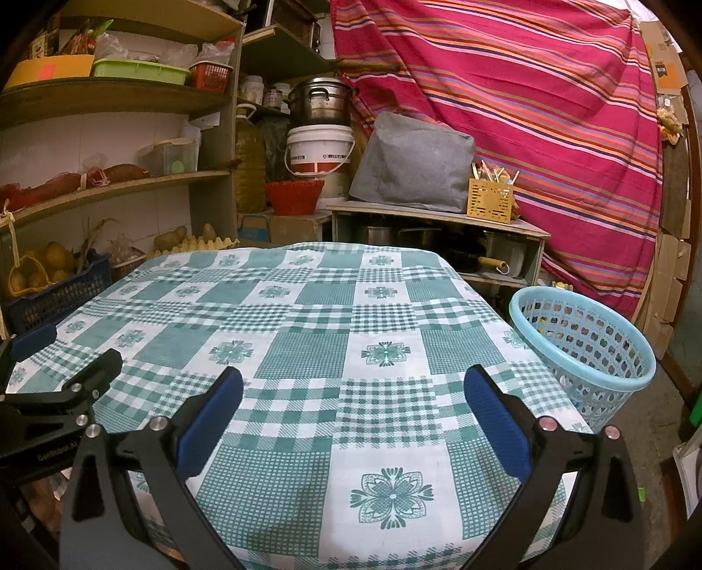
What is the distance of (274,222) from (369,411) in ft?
2.670

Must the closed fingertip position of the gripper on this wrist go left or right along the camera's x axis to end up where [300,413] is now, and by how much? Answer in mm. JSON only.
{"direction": "left", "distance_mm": 40}

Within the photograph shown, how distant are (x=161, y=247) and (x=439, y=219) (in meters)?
0.955

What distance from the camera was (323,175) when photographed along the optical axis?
105.8 centimetres

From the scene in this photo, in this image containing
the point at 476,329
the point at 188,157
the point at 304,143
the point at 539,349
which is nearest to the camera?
the point at 539,349

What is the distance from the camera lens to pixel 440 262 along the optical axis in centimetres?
53.5

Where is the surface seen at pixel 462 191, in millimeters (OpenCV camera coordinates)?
(377, -331, 832)

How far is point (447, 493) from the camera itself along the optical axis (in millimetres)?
121

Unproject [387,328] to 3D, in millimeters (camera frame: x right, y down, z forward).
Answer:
(41, 47, 309)

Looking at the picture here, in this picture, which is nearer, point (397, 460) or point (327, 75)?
point (397, 460)

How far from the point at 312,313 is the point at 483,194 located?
0.725 meters

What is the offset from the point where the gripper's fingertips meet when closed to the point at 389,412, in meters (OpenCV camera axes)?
(0.028, 0.059, 0.062)

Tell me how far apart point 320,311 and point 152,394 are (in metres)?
0.225

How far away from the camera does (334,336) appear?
11.55 inches

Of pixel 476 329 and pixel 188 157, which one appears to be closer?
pixel 476 329

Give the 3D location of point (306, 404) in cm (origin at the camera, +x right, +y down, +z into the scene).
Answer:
(-3.6, 9.2, 19.8)

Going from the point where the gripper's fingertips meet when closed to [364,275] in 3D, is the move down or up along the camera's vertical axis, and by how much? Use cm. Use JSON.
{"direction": "up", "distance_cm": 5.8}

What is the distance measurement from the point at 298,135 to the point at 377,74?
529 mm

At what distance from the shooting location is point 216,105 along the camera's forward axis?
2.465ft

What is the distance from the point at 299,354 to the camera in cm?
25.9

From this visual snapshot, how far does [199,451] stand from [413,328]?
0.882 ft

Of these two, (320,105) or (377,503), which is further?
(320,105)

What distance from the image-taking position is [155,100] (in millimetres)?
535

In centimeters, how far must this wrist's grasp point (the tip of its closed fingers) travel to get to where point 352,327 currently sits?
18.0

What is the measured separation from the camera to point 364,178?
1055mm

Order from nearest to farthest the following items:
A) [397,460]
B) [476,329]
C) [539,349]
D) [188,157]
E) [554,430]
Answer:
[554,430], [397,460], [539,349], [476,329], [188,157]

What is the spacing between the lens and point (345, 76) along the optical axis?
1.084 metres
